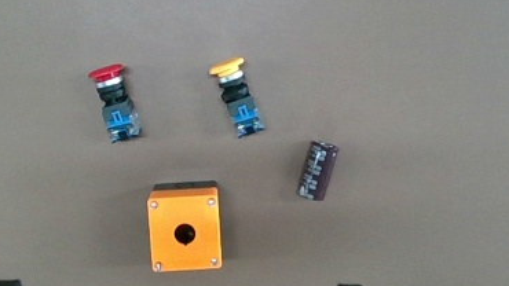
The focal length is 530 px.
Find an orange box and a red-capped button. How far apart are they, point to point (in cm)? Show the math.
Orange box: pixel (183, 208), depth ≈ 54.3 cm
Red-capped button: pixel (107, 73), depth ≈ 55.4 cm
Gap in the image plane ≈ 15.9 cm
Depth gap = 55.4 − 54.3 = 1.1 cm
Straight-line distance = √(gap in the image plane² + depth gap²) = √(15.9² + 1.1²) = 15.9 cm
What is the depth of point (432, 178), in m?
0.608
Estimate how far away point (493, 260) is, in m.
0.620
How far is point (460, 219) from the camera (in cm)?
61.4
